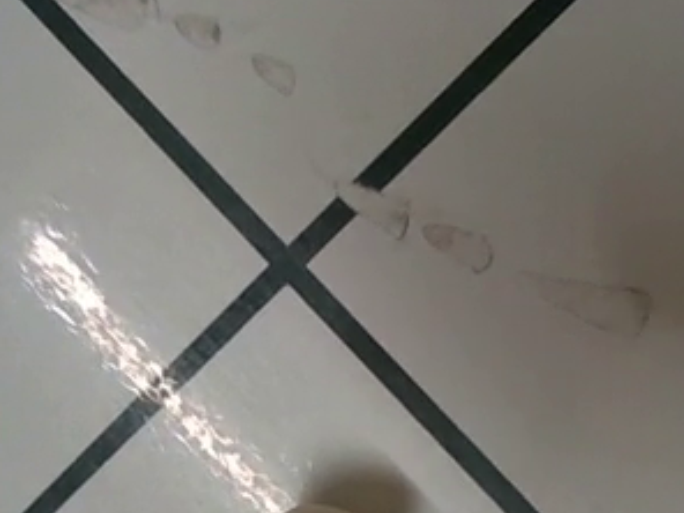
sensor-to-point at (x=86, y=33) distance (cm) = 13.8
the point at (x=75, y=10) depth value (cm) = 13.8
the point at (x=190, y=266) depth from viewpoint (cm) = 14.0
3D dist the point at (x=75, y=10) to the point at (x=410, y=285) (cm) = 6.4
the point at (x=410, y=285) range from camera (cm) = 13.3
